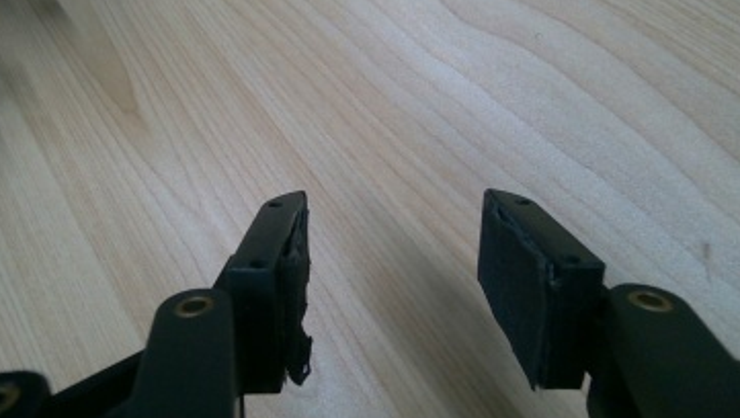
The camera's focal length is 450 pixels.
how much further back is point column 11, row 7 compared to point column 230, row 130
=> 37 mm.
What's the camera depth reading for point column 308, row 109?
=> 147 mm.
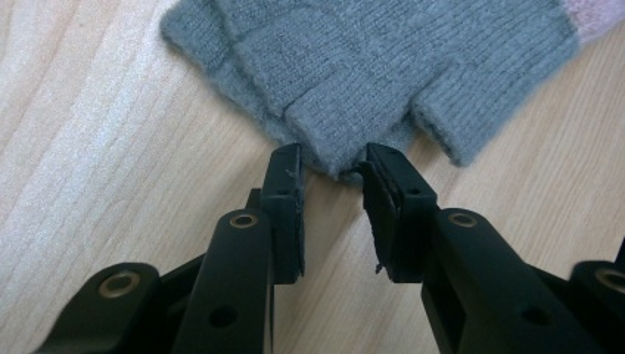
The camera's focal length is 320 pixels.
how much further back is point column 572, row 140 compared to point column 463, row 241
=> 68 mm.
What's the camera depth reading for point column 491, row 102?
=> 105 mm.
